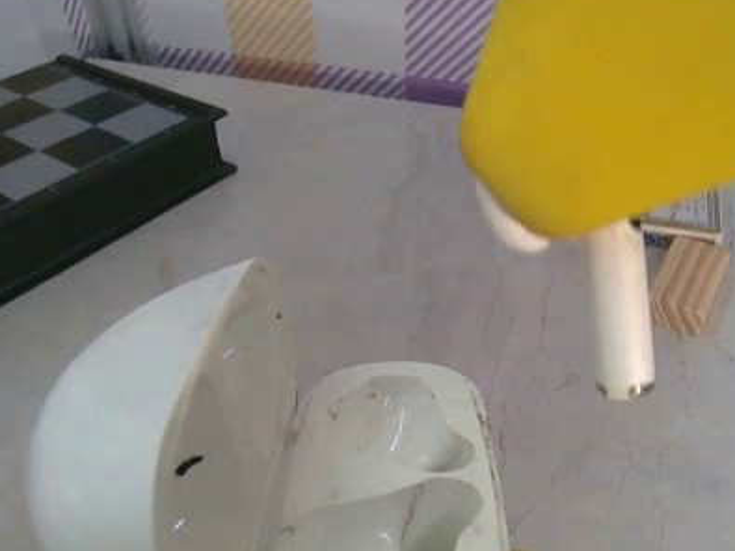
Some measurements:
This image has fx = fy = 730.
<question>I'd like to know which is nearer the camera: point (337, 94) or point (268, 224).</question>
<answer>Point (268, 224) is closer.</answer>
<question>I'd like to know which is nearer the camera: point (77, 311) or point (177, 51).</question>
<answer>Point (77, 311) is closer.</answer>
<question>I'd like to know which is nearer the camera: point (382, 356) or point (436, 488).</question>
<answer>Point (436, 488) is closer.</answer>
